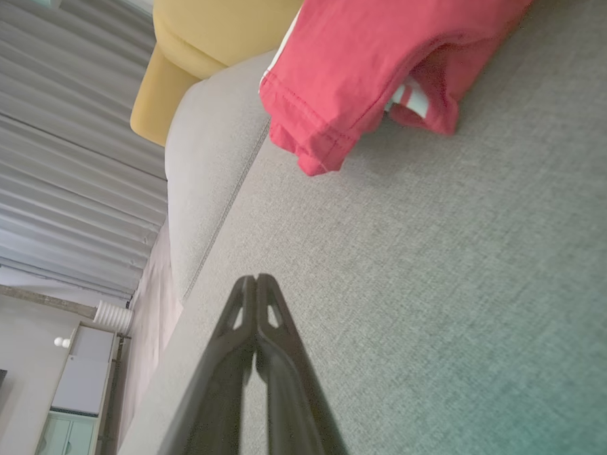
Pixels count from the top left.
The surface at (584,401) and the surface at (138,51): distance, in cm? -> roughly 395.5 cm
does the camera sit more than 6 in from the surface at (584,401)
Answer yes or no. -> no
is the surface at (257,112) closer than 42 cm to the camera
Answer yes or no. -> no
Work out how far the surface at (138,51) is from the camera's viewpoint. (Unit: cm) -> roughly 319.7 cm
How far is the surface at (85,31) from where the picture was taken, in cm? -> roughly 298.4 cm
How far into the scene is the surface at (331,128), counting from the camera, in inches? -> roughly 6.4 in
